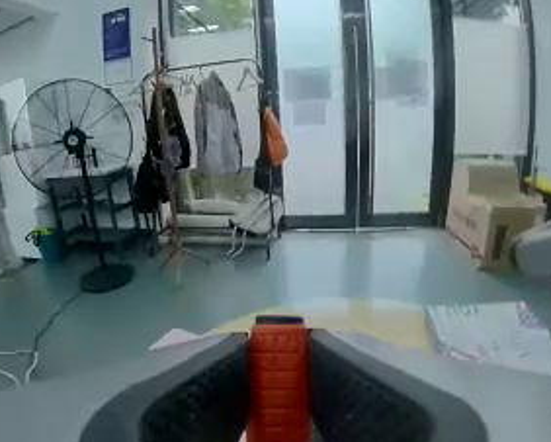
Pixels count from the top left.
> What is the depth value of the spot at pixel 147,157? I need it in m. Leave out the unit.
2.24
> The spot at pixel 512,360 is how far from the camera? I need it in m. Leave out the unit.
0.29
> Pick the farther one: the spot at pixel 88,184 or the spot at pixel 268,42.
spot at pixel 268,42
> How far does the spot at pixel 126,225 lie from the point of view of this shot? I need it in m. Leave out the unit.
2.57
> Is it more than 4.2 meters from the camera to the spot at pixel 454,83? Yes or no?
No.
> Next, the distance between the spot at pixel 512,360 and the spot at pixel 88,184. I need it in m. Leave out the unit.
2.24
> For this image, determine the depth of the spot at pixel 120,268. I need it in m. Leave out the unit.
2.10
